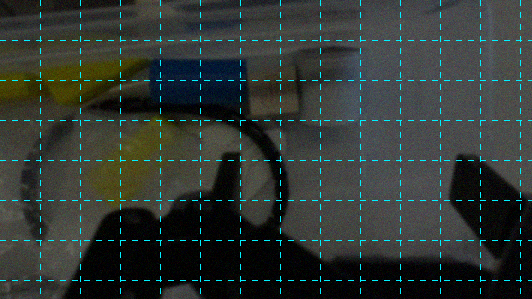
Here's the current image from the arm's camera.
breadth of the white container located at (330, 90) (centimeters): 4.4
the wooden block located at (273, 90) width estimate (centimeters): 3.1
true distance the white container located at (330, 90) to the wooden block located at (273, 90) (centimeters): 4.0
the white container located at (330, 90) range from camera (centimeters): 27.0
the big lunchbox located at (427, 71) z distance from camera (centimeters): 29.2
